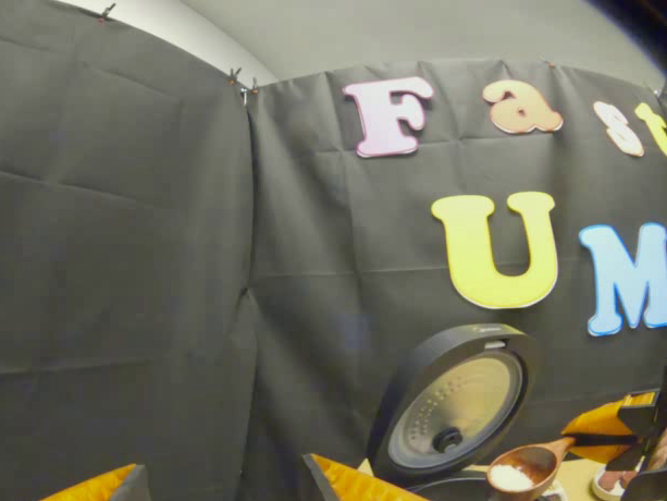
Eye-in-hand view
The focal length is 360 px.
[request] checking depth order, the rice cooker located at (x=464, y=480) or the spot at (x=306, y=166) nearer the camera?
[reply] The rice cooker located at (x=464, y=480) is closer to the camera.
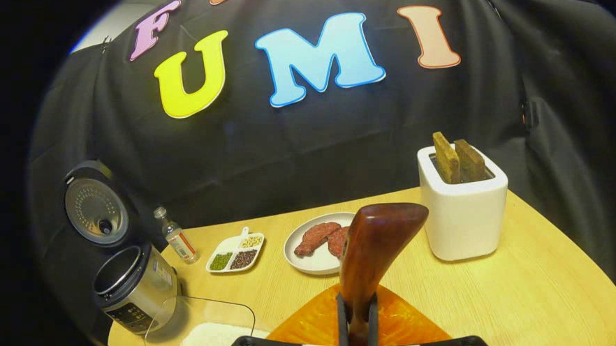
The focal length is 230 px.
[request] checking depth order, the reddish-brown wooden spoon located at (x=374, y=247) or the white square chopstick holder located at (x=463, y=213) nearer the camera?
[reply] The reddish-brown wooden spoon is closer to the camera.
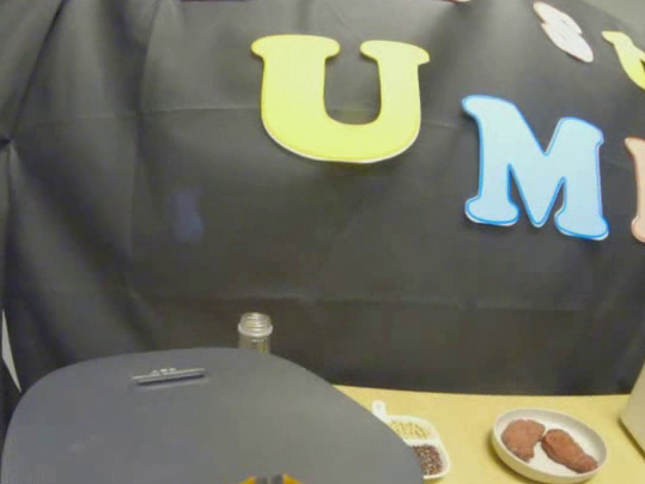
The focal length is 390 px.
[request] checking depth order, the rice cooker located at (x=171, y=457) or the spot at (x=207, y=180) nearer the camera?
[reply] The rice cooker located at (x=171, y=457) is closer to the camera.
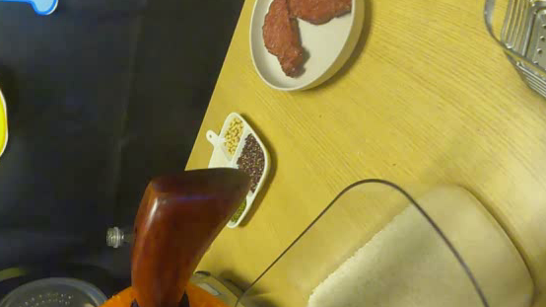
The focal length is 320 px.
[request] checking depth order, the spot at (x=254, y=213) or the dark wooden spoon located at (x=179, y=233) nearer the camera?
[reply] The dark wooden spoon located at (x=179, y=233) is closer to the camera.
